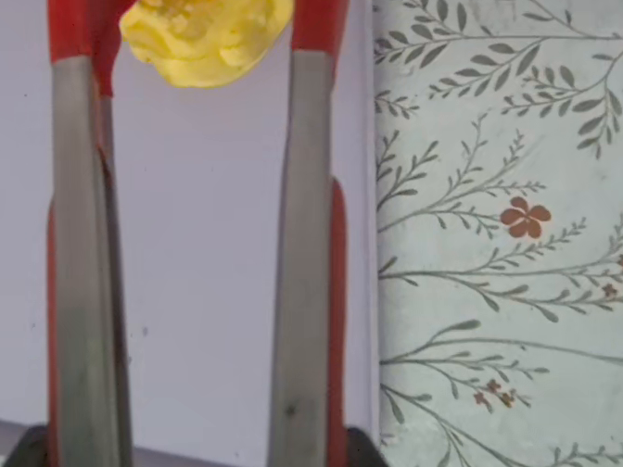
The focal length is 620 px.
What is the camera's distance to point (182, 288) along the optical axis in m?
0.269

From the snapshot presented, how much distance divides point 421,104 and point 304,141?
163 mm

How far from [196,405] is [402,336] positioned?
0.089m

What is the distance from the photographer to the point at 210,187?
0.864ft

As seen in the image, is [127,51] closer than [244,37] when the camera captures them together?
No

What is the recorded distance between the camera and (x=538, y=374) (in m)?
0.246

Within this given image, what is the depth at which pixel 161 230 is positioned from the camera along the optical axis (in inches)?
10.59

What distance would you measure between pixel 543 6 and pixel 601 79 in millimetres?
31

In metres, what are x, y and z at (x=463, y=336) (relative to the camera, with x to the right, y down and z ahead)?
(0.051, 0.032, 0.250)

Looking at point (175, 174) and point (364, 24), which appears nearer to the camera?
point (364, 24)

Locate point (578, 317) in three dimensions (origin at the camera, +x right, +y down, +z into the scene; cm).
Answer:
(8.8, 2.3, 24.2)

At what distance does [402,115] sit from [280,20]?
0.059 meters

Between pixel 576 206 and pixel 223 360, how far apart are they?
0.143 meters

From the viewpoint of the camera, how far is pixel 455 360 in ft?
0.825

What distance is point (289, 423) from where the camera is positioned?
0.086 meters

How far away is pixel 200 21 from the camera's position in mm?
217

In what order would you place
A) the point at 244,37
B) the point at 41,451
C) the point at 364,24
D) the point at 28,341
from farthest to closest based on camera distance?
the point at 28,341
the point at 364,24
the point at 244,37
the point at 41,451

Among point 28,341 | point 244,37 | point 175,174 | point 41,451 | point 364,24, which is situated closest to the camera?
point 41,451

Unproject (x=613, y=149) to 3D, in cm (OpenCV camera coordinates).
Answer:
(10.1, -3.0, 23.5)

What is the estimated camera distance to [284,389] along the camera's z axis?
3.41 inches

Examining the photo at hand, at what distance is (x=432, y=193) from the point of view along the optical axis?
248 mm

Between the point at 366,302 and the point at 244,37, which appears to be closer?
the point at 244,37
